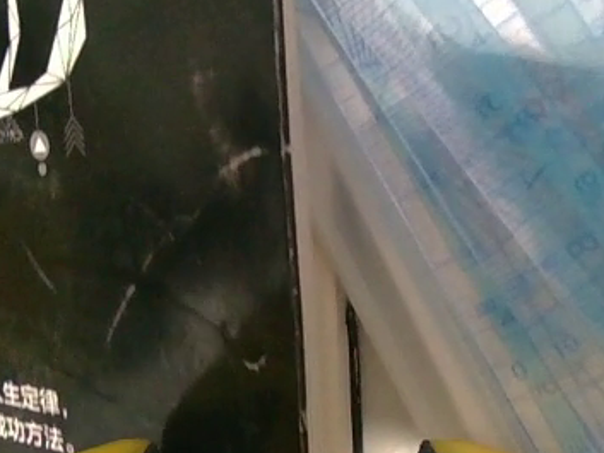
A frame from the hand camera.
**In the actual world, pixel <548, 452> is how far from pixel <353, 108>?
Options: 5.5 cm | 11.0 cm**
5.5 cm

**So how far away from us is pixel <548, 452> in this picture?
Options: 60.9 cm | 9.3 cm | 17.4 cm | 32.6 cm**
9.3 cm

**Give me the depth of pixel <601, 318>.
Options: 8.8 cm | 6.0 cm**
8.8 cm

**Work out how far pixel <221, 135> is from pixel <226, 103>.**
0.4 cm.

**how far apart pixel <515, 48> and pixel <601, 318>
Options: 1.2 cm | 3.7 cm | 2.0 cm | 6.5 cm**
3.7 cm

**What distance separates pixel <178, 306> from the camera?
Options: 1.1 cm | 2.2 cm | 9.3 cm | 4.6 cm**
9.3 cm

